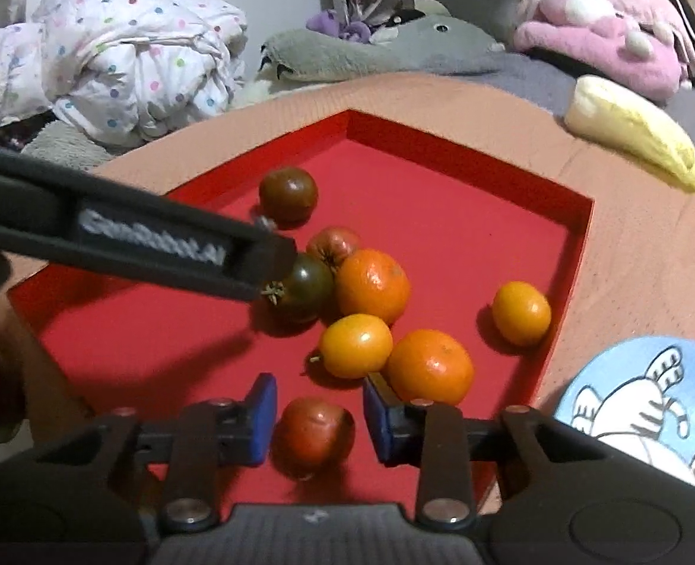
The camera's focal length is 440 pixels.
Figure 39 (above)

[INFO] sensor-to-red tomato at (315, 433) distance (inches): 6.0
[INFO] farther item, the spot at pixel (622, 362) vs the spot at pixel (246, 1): spot at pixel (246, 1)
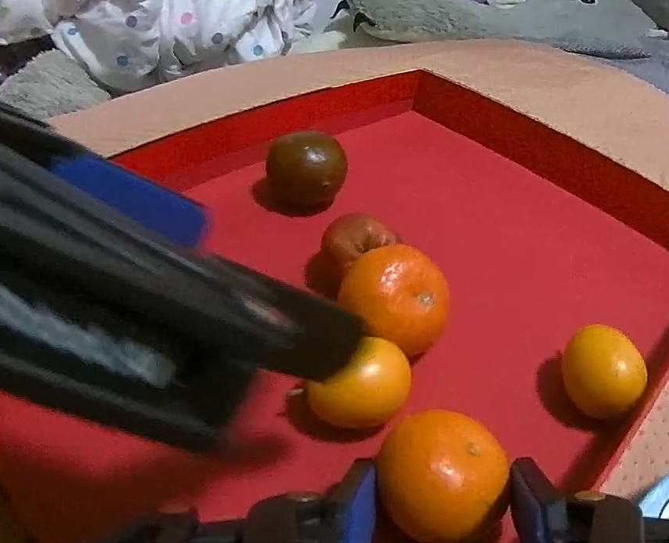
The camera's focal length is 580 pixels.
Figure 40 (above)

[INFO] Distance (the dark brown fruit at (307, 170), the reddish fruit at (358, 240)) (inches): 2.4
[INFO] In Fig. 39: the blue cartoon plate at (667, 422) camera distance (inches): 7.7
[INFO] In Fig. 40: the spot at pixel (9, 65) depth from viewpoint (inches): 30.5
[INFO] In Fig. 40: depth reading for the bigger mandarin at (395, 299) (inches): 7.8
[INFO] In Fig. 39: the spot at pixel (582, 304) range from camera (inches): 10.4
